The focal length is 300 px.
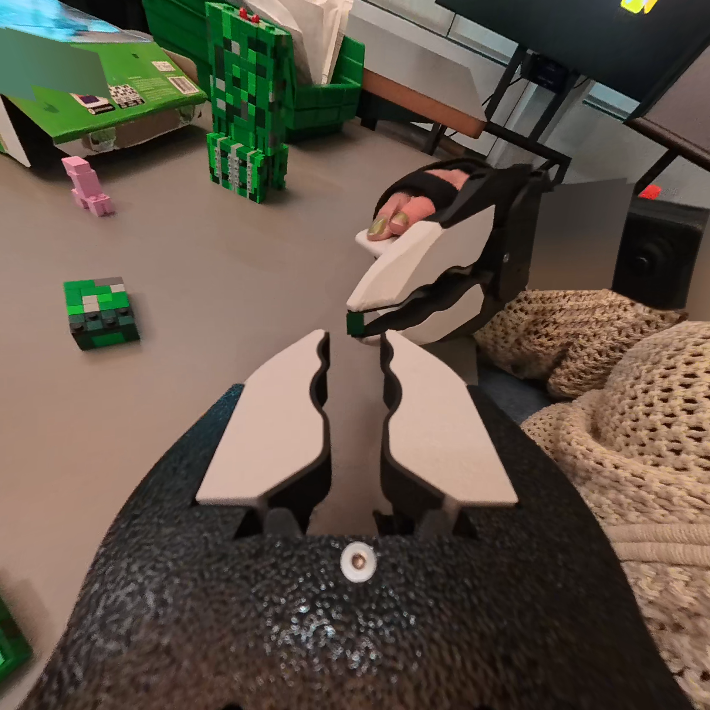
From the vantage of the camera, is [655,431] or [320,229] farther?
[320,229]

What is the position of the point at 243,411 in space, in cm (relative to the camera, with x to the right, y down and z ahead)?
(-3.2, 1.6, 8.4)

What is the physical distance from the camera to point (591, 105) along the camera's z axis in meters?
2.793

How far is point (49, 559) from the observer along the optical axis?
0.437ft

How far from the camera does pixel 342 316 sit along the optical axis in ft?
0.928

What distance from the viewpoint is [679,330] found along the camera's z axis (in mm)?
201

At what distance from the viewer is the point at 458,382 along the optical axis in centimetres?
9.6

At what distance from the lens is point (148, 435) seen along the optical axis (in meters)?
0.175

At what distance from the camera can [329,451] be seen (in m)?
0.075

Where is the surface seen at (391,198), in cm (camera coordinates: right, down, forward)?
(2.1, -8.8, 16.7)

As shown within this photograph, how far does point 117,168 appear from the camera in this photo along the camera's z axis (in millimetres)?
321

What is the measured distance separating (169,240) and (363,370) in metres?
0.218

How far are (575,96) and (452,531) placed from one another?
4.063 meters

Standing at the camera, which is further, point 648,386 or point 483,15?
point 483,15

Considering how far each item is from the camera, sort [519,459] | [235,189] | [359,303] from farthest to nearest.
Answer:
[235,189], [359,303], [519,459]

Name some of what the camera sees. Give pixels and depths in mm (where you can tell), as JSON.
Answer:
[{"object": "green bin", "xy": [326, 96], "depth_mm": 479}, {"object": "small green block assembly", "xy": [101, 311], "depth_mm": 196}, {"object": "green box", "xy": [96, 88]}, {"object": "pink pig", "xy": [86, 186], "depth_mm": 256}, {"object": "brick", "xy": [354, 323], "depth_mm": 142}]

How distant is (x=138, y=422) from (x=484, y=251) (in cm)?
23.2

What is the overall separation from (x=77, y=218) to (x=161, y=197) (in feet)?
0.263
